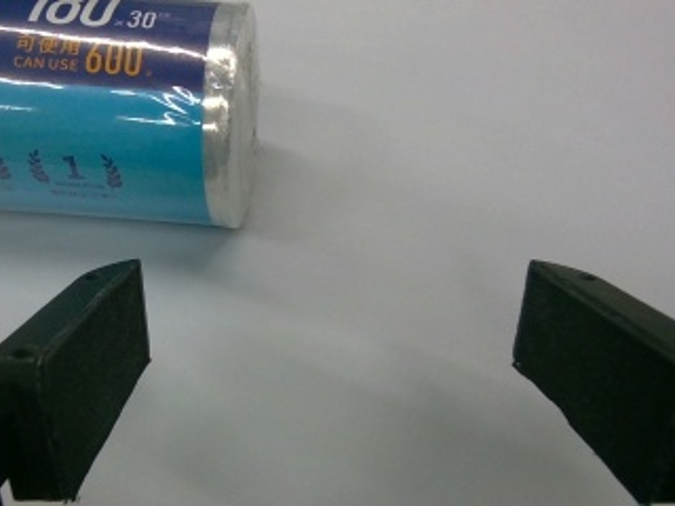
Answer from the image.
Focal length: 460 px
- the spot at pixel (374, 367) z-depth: 5.0 inches
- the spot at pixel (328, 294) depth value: 5.4 inches
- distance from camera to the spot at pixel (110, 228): 5.4 inches
